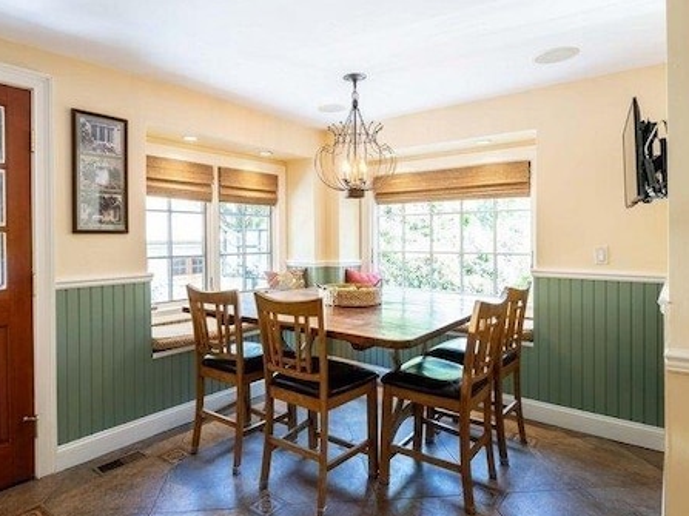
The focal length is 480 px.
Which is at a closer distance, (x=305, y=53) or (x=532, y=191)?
(x=305, y=53)

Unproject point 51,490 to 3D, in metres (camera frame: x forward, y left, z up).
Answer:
(2.33, 1.50, -1.19)

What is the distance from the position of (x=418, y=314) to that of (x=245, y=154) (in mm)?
2254

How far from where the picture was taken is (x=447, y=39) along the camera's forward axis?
8.51 ft

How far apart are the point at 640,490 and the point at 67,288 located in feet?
10.4

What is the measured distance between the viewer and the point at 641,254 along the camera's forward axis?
318cm

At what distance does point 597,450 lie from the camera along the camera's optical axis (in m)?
3.08

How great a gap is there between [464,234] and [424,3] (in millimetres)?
2355

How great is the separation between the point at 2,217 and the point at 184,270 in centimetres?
157

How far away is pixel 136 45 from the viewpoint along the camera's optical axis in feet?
7.88

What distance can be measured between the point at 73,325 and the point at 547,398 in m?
3.11

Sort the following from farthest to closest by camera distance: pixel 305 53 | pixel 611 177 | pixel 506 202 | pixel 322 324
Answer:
1. pixel 506 202
2. pixel 611 177
3. pixel 305 53
4. pixel 322 324

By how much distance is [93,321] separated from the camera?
2663mm

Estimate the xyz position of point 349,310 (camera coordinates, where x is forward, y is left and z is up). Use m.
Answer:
(2.96, -0.01, -0.32)

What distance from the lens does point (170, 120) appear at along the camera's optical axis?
307 centimetres

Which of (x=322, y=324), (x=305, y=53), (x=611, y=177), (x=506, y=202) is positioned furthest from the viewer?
(x=506, y=202)

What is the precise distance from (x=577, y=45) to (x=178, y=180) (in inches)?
108

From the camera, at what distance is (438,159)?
4244 mm

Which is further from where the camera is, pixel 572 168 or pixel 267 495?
pixel 572 168

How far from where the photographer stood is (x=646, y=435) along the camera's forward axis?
3155 mm

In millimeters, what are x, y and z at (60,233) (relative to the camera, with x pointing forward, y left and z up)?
(2483, 1576, 137)

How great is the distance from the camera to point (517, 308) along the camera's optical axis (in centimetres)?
281

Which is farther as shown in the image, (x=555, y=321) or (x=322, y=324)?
(x=555, y=321)
